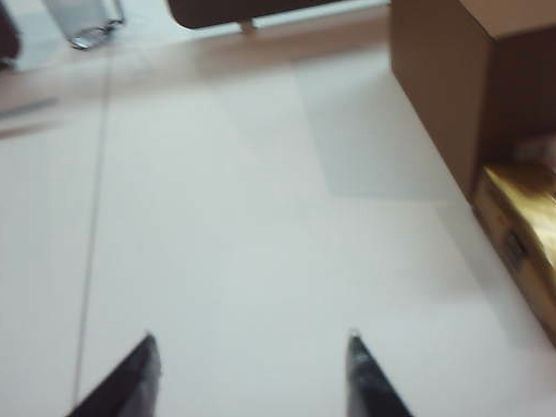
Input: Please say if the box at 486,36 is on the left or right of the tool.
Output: right
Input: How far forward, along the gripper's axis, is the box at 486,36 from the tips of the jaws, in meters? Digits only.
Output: 0.287
